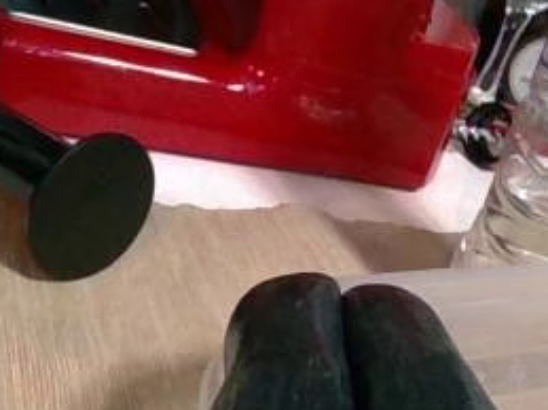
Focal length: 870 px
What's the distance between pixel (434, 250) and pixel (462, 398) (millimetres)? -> 294 millimetres
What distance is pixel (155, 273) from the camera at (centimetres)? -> 27.6 centimetres
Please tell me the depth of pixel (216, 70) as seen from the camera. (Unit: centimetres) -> 35.7 centimetres
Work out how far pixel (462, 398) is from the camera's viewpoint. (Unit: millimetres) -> 73 millimetres
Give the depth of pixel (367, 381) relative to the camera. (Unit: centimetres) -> 7.8 centimetres
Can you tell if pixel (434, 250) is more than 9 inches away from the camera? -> yes
